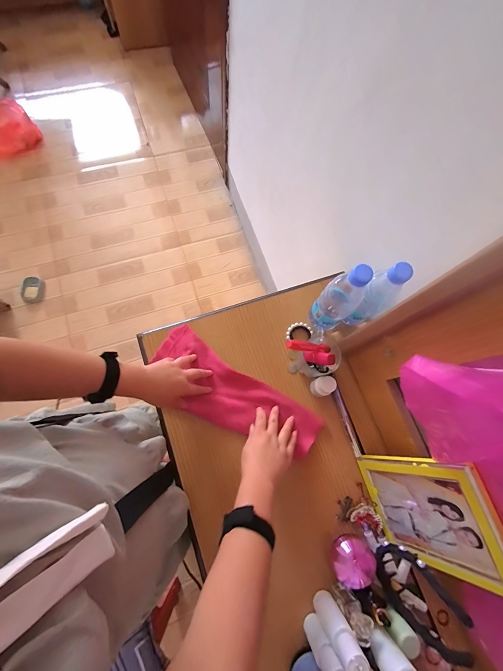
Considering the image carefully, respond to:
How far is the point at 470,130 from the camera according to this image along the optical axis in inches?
19.05

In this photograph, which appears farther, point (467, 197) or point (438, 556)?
point (467, 197)

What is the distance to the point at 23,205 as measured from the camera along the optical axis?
1449 millimetres

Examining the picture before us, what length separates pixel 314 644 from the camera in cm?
44.7

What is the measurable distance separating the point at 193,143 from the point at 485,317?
179.6 cm

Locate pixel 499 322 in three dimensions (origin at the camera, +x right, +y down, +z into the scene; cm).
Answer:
(23.7, -1.3, 27.4)

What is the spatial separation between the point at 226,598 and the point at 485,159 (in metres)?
0.756

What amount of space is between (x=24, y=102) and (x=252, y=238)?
179.8cm

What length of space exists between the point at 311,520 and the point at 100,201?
1660 millimetres

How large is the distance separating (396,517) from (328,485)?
0.422 ft

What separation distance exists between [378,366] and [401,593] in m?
0.401

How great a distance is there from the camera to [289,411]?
56.9 centimetres

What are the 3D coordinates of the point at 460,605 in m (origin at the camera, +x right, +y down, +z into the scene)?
(0.287, 0.371, 0.394)

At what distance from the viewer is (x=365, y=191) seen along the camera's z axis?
61.0 cm

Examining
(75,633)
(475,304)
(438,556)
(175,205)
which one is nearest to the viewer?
(75,633)

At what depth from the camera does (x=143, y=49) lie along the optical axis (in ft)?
5.881

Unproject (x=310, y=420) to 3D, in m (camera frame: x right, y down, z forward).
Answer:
(0.115, 0.166, 0.562)

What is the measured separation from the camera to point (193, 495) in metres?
0.617

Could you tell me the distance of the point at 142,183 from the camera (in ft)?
5.014

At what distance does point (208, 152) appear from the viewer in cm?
161.3

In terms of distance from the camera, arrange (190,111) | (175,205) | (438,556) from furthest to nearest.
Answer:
1. (190,111)
2. (175,205)
3. (438,556)

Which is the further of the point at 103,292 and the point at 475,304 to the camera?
the point at 103,292

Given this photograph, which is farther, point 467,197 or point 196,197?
point 196,197
